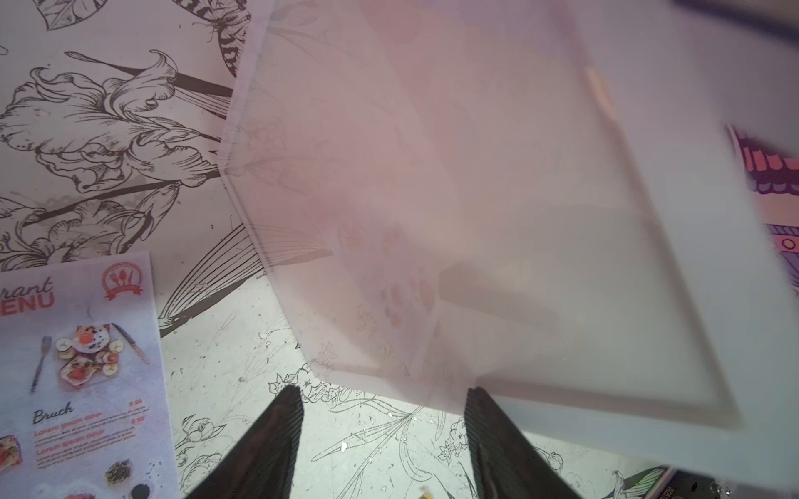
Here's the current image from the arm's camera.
does the pale Special Menu at [84, 414] fall within 0.46 meters of gripper tips
Reply YES or NO.
Answer: YES
